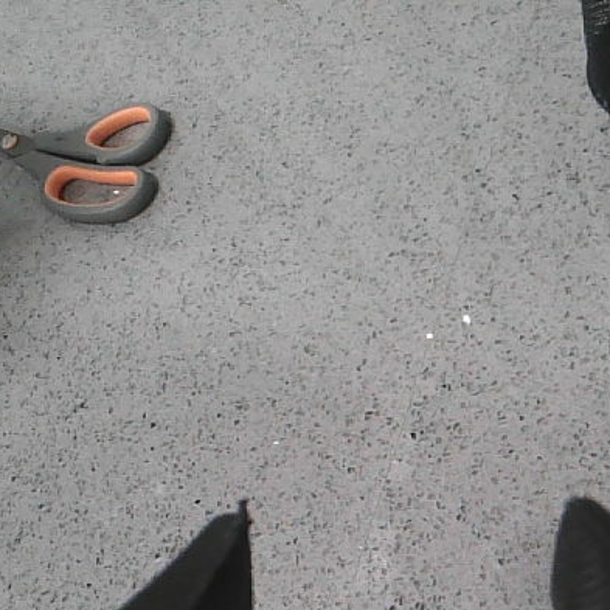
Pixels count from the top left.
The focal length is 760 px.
Input: What's the remaining forward stroke to the scissors located at (107, 193), in centimetres?
Output: about 33.7 cm
Input: how much left or right till im lined up with the scissors located at (107, 193)
[centimetres]
Output: 16.2 cm left
